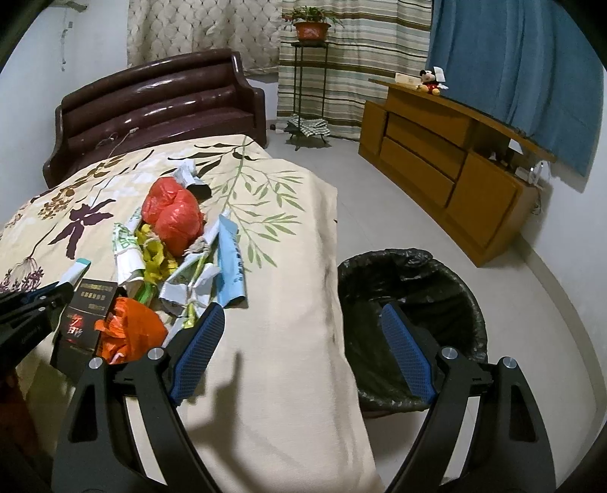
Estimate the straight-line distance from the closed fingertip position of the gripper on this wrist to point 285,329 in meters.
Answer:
0.029

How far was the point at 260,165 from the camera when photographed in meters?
0.320

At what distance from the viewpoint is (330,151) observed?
1.891 meters

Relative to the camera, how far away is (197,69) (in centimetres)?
154.6

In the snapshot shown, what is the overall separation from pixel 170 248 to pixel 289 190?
14.6 centimetres

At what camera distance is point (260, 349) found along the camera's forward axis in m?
0.136

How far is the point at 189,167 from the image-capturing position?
0.272 m

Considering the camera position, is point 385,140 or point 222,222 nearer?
point 222,222

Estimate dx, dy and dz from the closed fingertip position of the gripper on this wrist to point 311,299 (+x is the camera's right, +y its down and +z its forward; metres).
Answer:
(0.004, 0.002, 0.036)

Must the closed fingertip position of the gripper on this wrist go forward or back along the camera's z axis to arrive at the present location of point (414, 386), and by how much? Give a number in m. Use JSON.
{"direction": "back", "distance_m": 0.063}

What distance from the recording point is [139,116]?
1.397 m

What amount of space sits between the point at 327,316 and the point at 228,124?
5.907 feet

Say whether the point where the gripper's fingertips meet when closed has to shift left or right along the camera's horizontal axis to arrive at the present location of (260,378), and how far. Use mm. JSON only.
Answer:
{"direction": "left", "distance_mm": 27}

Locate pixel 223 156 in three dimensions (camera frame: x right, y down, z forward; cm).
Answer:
(-14.3, -15.7, 37.9)

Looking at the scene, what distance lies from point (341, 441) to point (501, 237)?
1252 millimetres

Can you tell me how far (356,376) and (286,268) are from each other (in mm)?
174

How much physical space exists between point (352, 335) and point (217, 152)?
0.400 m

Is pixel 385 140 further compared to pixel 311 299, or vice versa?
pixel 385 140

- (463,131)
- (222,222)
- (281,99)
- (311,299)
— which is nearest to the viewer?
(311,299)

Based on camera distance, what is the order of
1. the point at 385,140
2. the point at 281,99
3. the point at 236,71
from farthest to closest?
1. the point at 281,99
2. the point at 236,71
3. the point at 385,140

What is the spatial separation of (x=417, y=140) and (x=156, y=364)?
1492mm

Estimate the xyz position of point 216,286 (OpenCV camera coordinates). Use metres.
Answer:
(-0.064, 0.031, 0.161)

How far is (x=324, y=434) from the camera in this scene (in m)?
0.101

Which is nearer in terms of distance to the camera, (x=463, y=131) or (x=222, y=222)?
(x=222, y=222)

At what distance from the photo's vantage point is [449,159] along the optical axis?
994 millimetres

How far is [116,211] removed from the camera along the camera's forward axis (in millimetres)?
235

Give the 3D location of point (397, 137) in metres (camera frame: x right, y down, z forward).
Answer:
(0.617, -0.706, 1.337)
